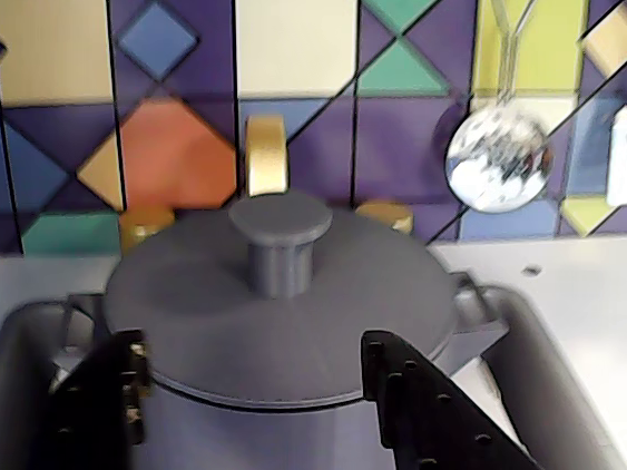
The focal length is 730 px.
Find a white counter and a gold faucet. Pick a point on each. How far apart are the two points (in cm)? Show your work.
White counter: pixel (570, 302), depth ~ 33.3 cm
Gold faucet: pixel (266, 155), depth ~ 27.6 cm
Offset across the image ~ 15.3 cm
Depth offset = 33.3 - 27.6 = 5.7 cm
Total distance = sqrt(offset across the image**2 + depth offset**2) = sqrt(15.3**2 + 5.7**2) = 16.3 cm
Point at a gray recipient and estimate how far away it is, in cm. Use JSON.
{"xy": [283, 434], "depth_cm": 16.4}
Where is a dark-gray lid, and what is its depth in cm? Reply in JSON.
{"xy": [194, 313], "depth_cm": 18.5}
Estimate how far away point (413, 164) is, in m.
0.358
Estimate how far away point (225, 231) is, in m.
0.226
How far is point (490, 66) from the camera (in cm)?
33.9
